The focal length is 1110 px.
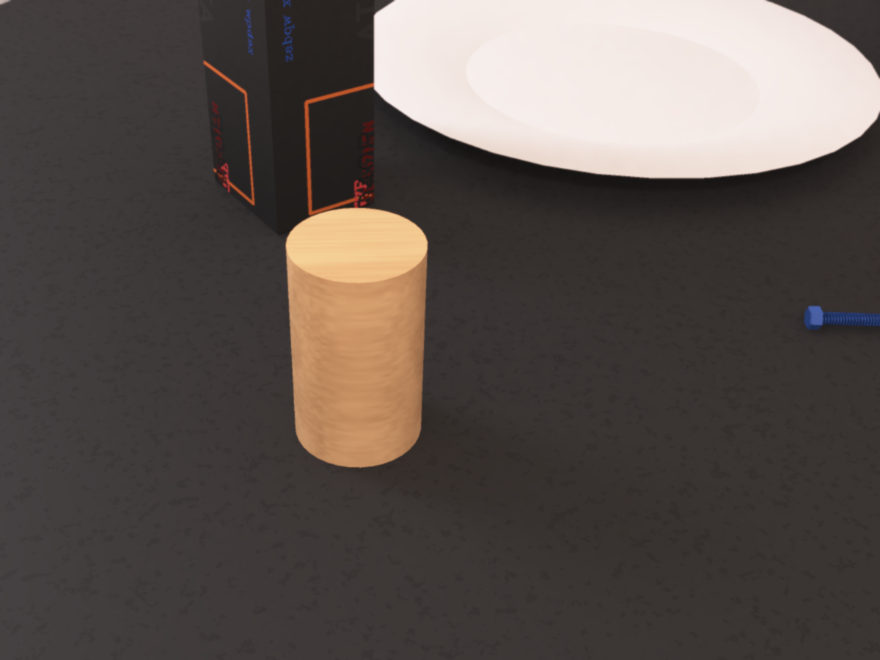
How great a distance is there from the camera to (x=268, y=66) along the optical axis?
33.8cm

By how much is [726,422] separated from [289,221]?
0.16 metres

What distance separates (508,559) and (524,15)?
33.8cm

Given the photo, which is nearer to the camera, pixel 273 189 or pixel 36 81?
pixel 273 189

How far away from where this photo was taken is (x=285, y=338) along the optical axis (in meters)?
0.33

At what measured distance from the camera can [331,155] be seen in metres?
0.37

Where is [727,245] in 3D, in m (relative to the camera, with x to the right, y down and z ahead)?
(0.098, -0.029, 0.380)

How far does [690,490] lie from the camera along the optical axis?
0.28 meters

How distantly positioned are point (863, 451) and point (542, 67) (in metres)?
0.25

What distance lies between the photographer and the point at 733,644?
0.24 metres

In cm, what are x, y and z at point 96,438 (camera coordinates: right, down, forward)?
(-9.0, 2.8, 29.0)

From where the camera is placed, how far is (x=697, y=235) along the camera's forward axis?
38.5 cm

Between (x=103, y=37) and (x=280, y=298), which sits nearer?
(x=280, y=298)

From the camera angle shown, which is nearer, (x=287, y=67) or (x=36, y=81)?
(x=287, y=67)

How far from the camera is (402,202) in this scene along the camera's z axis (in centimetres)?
39.6

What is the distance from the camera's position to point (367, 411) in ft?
0.90

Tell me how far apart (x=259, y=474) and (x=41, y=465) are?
55 mm
